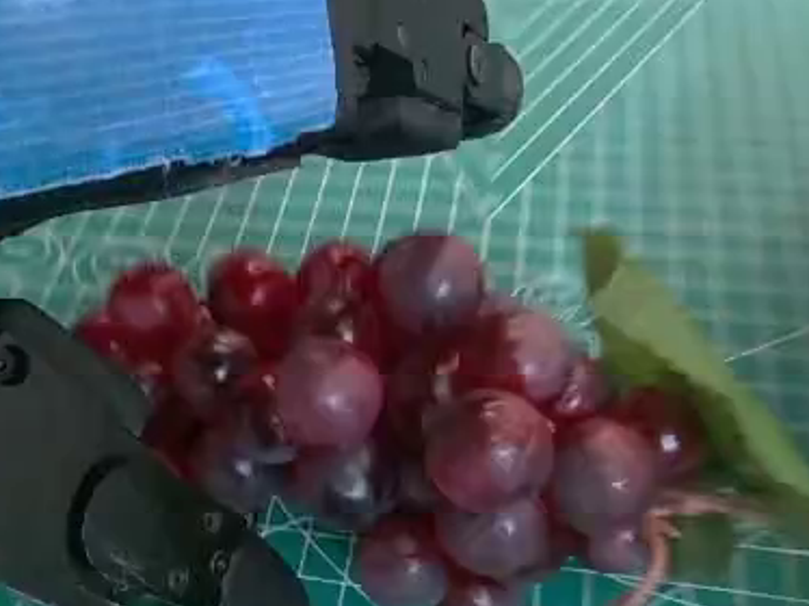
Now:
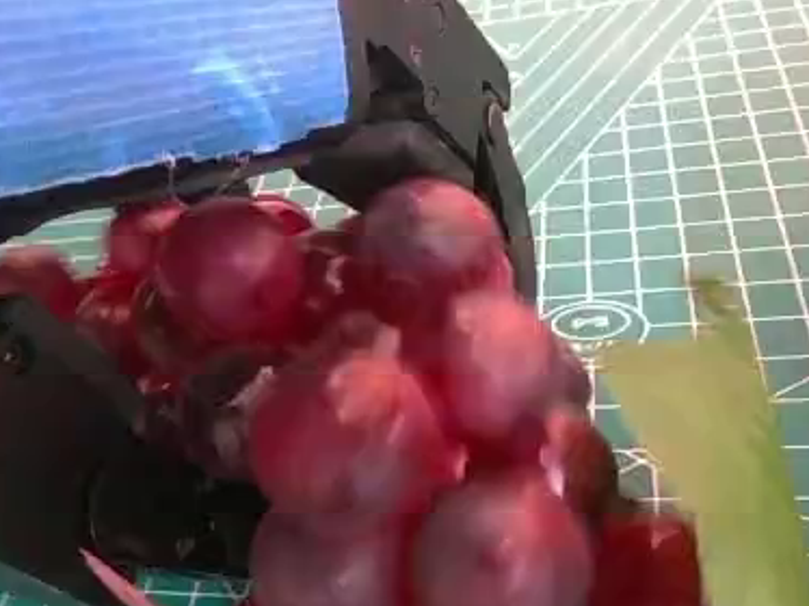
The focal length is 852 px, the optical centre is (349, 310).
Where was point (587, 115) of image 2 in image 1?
[568, 109]
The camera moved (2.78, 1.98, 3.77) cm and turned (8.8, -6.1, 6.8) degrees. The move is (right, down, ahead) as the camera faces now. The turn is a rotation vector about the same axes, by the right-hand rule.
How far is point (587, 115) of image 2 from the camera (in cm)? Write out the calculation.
Same point in image 1: (568, 109)
Lens distortion: small
Corrected for the turn = (568, 109) rotated by (-8.8, 6.1, -6.8) degrees = (642, 209)
Parallax in y = 209 - 115 = 94 px
Pixels from centre = 209 - 310 = -101 px
Depth = (focal length * move down - pixels from centre * move ahead) / parallax = (852 * 1.98 - (-101) * 3.77) / 94 = (1686.96 - (-380.77)) / 94 = 2067.73 / 94 = 22.0 cm
